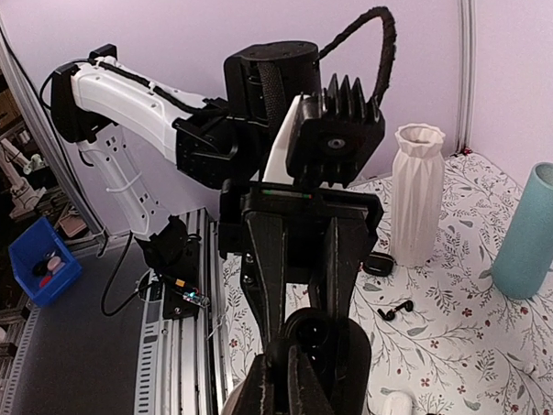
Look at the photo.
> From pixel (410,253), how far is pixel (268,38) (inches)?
about 18.9 inches
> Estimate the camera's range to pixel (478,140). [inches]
about 28.0 inches
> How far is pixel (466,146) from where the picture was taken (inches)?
about 30.1 inches
